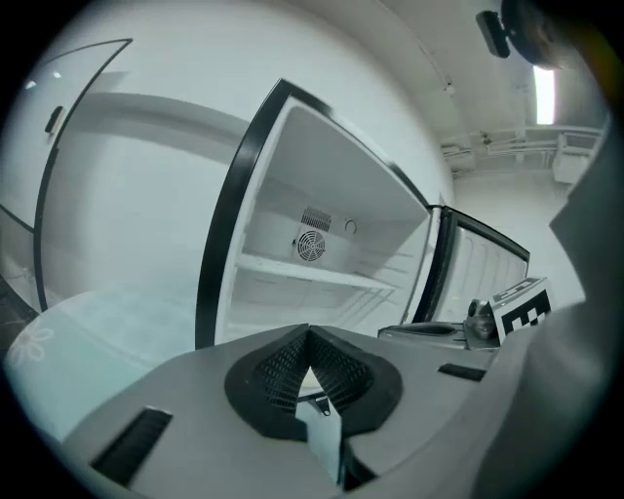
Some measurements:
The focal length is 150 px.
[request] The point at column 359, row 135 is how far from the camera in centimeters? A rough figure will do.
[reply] Roughly 17 cm from the viewpoint.
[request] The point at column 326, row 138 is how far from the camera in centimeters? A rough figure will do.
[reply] Roughly 17 cm from the viewpoint.
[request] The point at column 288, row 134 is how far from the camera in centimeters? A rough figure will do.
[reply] Roughly 17 cm from the viewpoint.
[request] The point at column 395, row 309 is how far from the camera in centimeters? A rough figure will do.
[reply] Roughly 33 cm from the viewpoint.
